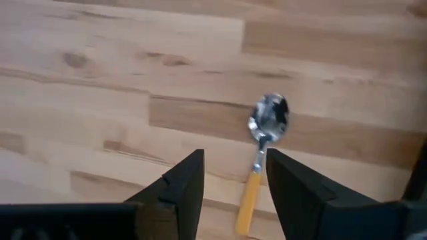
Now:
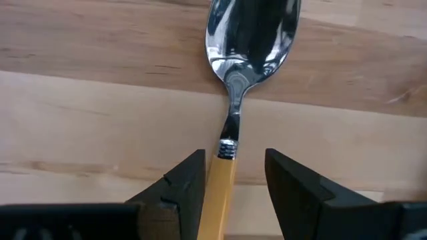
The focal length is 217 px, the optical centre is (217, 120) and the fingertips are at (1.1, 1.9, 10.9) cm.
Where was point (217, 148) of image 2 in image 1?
[250, 168]
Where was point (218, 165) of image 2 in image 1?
[250, 177]
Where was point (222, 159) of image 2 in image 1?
[254, 174]
